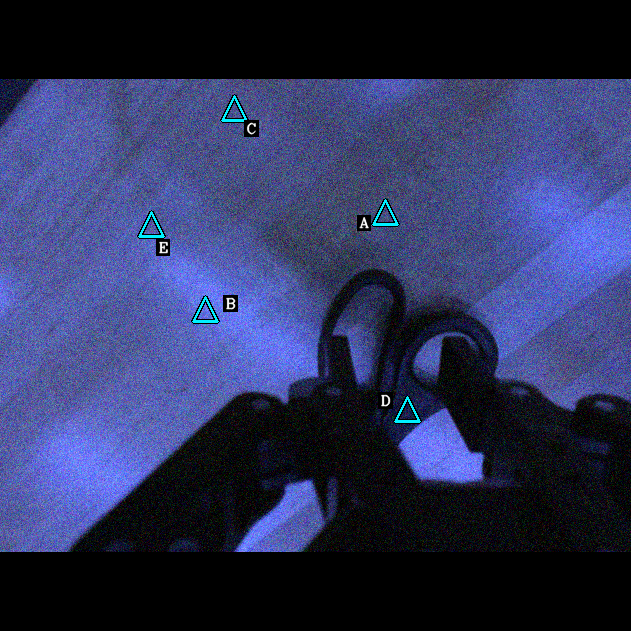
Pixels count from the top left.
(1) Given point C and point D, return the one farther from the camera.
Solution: point D
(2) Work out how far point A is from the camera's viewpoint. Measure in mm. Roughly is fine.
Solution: 187
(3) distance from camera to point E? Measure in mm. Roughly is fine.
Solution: 195
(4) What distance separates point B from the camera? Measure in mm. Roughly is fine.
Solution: 205
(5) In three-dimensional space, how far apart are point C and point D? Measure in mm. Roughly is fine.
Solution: 140
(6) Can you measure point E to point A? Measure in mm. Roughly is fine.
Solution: 94
